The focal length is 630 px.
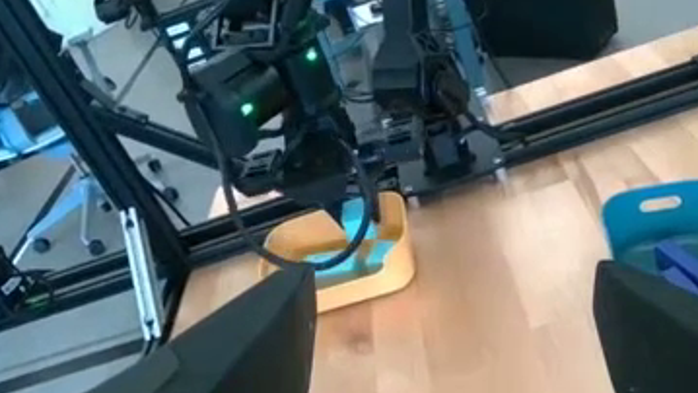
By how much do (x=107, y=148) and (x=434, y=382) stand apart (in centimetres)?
43.5

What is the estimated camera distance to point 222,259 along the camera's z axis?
0.798 meters

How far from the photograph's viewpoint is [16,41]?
0.646 meters

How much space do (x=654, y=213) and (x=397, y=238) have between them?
0.247 metres

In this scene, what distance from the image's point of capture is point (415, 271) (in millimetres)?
646

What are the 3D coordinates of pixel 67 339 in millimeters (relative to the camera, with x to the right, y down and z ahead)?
(-957, 488, 2256)

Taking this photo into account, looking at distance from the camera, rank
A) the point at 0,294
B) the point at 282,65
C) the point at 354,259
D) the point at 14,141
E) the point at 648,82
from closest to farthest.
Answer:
the point at 282,65
the point at 354,259
the point at 648,82
the point at 0,294
the point at 14,141

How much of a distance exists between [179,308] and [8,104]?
2023mm

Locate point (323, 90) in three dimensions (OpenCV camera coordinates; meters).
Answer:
(-0.020, -0.092, 0.547)

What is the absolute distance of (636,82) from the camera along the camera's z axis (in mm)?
737

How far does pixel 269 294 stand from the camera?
89 millimetres

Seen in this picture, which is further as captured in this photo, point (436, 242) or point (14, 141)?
point (14, 141)

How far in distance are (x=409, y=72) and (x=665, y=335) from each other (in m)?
0.590

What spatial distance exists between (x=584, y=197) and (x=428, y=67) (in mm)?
213

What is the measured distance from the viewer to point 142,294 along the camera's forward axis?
737 mm

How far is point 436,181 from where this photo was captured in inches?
28.60

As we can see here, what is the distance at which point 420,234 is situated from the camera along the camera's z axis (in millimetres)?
693

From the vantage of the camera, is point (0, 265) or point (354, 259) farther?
point (0, 265)

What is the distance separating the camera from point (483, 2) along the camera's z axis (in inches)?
104.55

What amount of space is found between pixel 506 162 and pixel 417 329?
0.251 metres

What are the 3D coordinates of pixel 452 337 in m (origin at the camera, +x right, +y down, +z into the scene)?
(0.093, 0.125, 0.558)

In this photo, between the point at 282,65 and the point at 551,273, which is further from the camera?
the point at 551,273

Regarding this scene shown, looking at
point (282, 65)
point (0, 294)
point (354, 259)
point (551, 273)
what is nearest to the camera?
point (282, 65)
